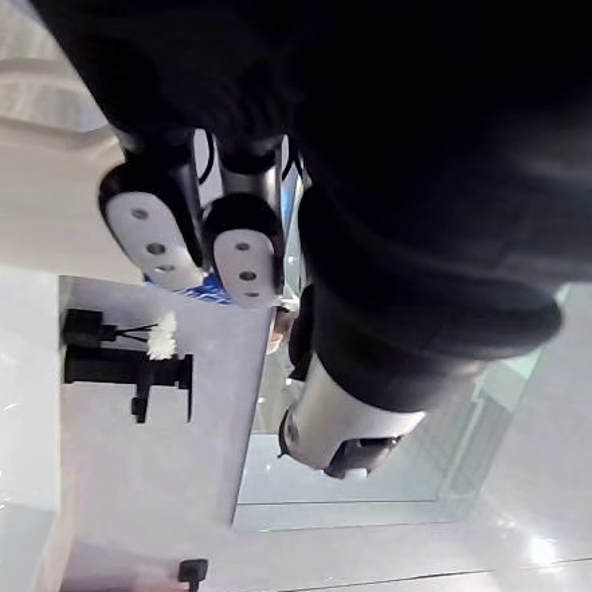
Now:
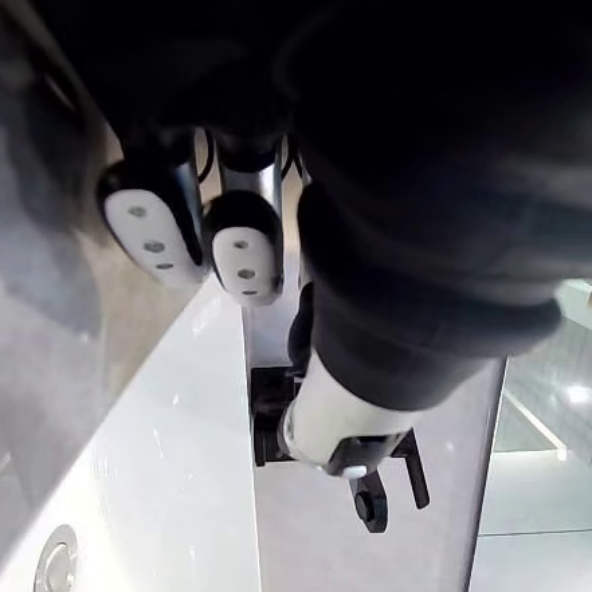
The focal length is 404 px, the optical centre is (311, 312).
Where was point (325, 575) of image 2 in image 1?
[122, 485]
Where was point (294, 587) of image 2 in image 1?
[95, 495]
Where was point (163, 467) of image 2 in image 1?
out of view
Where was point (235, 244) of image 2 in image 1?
on the gripper
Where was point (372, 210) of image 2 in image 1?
on the gripper
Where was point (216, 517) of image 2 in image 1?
[20, 411]
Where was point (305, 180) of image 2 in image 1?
on the gripper
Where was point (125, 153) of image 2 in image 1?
on the gripper
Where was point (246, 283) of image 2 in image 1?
on the gripper
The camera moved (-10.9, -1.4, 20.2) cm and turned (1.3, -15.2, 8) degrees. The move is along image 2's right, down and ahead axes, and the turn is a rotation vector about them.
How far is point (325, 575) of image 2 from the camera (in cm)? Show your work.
Match in image 1: (122, 485)
Lens distortion: small
Without the rotation = (122, 485) rotated by (-1.3, 15.2, -8) degrees = (263, 499)
Shift in y = 499 - 575 = -76 px
Pixels from centre = 499 - 312 = 187 px
Depth = (focal length · move down - pixels from centre · move ahead) / shift = (404 · (-1.4) - 187 · 20.2) / (-76) = (-565.6 - 3777.4) / (-76) = -4343 / (-76) = 57.1 cm
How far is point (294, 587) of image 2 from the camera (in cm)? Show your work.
Match in image 1: (95, 495)
Lens distortion: small
Without the rotation = (95, 495) rotated by (-1.3, 15.2, -8) degrees = (241, 508)
Shift in y = 508 - 587 = -79 px
Pixels from centre = 508 - 312 = 196 px
Depth = (focal length · move down - pixels from centre · move ahead) / shift = (404 · (-1.4) - 196 · 20.2) / (-79) = (-565.6 - 3959.2) / (-79) = -4524.8 / (-79) = 57.3 cm
